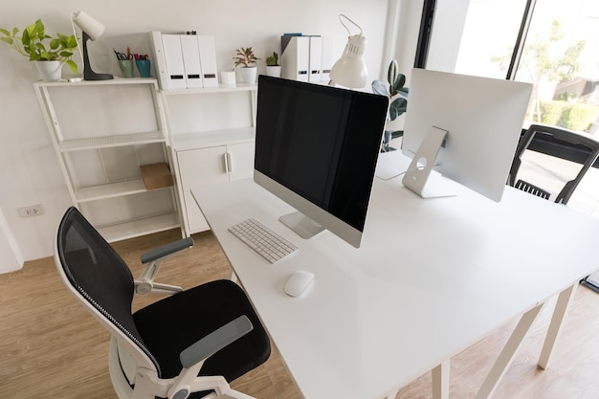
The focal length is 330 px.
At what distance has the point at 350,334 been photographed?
0.85 m

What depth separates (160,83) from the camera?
7.07 feet

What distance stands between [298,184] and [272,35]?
70.6 inches

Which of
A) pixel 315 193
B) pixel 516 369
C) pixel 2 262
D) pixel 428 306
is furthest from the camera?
pixel 2 262

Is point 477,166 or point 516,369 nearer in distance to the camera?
point 477,166

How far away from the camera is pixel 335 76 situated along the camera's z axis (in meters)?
1.64

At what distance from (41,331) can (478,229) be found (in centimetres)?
229

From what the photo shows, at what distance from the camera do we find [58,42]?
1849 mm

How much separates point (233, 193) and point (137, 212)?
1.48 m

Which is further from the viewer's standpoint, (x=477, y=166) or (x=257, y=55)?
(x=257, y=55)

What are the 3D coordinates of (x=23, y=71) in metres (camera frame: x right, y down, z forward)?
(-1.68, -0.78, 1.99)

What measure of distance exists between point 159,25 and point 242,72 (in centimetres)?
61

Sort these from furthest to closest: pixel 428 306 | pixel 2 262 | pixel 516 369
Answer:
1. pixel 2 262
2. pixel 516 369
3. pixel 428 306

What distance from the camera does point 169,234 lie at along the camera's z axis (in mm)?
2693

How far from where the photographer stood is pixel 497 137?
1.26 metres

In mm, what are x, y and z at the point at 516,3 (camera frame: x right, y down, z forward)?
(1560, -1412, 2357)

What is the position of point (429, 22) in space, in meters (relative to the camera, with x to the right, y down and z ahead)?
(1.15, -1.57, 2.90)

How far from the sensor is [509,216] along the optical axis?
4.62 ft

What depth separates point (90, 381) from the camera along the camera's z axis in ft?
5.10

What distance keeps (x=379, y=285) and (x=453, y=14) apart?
9.50ft

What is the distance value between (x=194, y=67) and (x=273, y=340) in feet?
6.26

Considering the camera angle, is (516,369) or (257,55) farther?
(257,55)

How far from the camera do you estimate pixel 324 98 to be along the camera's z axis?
107 centimetres
